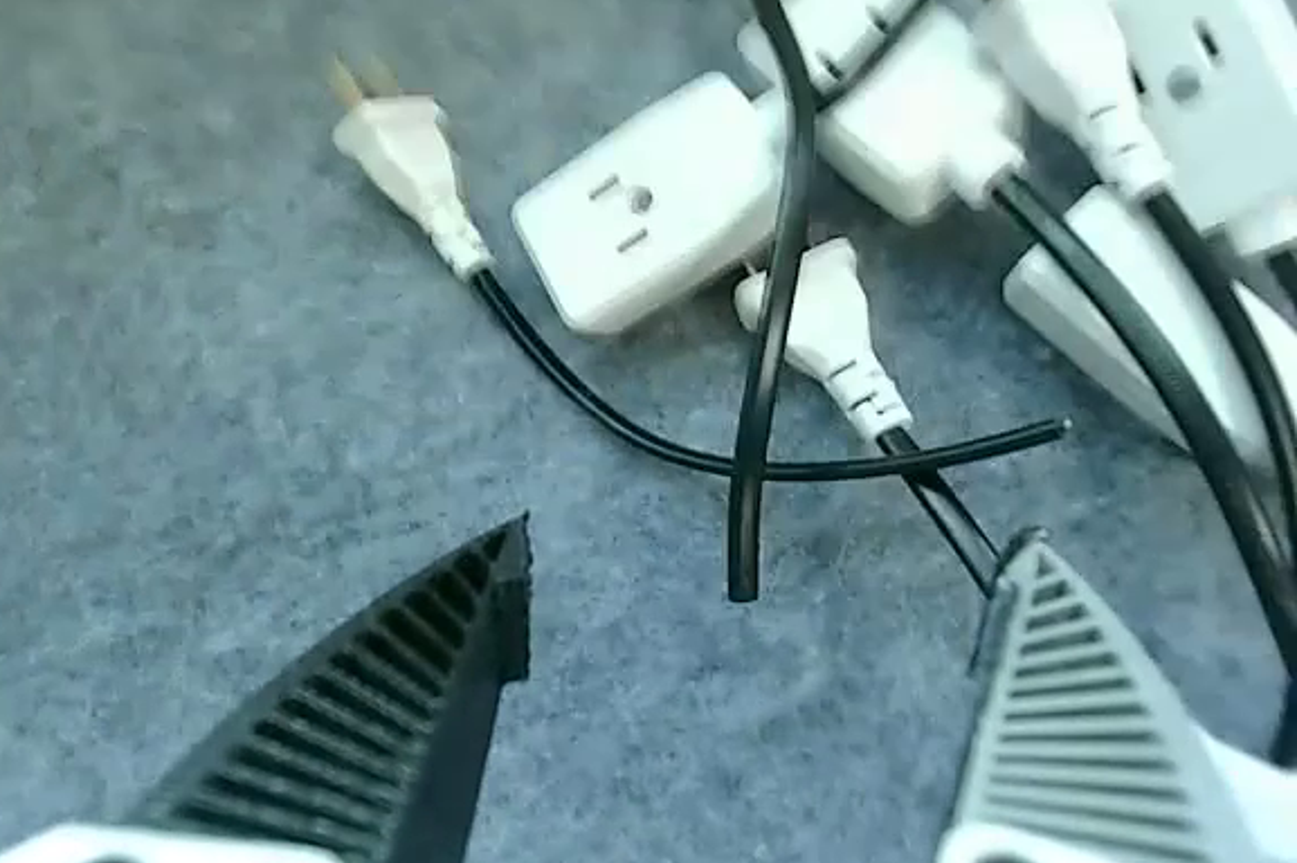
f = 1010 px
Keeping the small white moulded two-prong plug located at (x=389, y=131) where it is, which way must the white square plastic outlet socket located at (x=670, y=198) be moved to reach it, right or left?
Left.

Does the white square plastic outlet socket come in narrower than 4.3 centimeters?
No.

